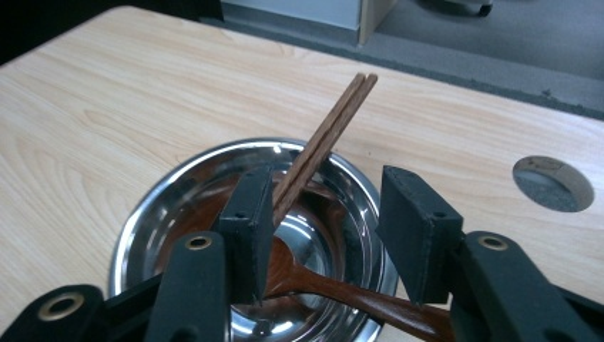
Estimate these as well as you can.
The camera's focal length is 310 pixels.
the point at x=97, y=284 depth estimate	7 in
straight-line distance the point at x=583, y=91 to the point at x=43, y=267	63 in
distance camera to the point at x=201, y=26	15 in
depth to the point at x=329, y=289	5 in
camera range to the point at x=583, y=91	45 in
deeper object, the point at x=43, y=267 vs the point at x=306, y=19	the point at x=306, y=19
